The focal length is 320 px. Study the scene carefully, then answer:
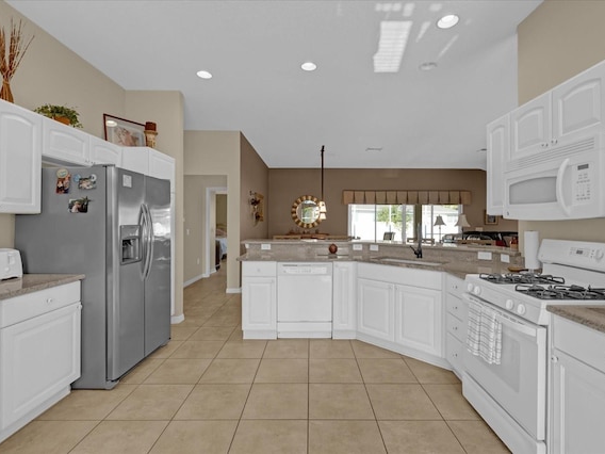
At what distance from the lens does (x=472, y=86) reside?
370 centimetres

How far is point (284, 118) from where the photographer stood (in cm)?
479

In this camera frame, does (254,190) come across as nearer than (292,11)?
No

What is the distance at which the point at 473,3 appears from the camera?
2307 millimetres

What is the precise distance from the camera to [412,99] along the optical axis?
4058 mm

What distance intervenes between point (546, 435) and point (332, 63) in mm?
3242

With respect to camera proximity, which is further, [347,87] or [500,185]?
[347,87]

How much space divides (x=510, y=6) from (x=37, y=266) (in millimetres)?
4064

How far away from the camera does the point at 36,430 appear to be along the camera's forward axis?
79.3 inches

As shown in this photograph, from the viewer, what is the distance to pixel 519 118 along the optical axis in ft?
6.85

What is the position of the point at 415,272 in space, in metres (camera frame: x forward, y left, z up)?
(2.83, -1.03, -0.41)

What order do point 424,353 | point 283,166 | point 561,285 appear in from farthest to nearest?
point 283,166 > point 424,353 > point 561,285

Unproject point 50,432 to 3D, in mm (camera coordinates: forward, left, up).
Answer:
(1990, 1529, -1248)

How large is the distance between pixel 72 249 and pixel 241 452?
1.88 metres

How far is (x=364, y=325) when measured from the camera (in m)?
3.32

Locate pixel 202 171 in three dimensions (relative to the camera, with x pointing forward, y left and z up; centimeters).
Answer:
(547, 169, 95)

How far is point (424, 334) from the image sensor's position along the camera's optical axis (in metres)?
2.79

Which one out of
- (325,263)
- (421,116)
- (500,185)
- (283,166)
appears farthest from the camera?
(283,166)

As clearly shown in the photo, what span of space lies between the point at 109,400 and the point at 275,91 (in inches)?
135

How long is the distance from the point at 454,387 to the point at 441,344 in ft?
1.18

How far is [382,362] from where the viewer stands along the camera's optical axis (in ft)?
9.37

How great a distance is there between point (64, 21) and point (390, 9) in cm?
266
